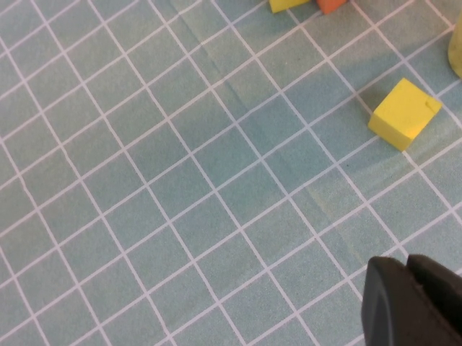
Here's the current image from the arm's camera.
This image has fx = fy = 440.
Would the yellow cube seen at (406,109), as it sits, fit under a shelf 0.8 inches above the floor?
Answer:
No.
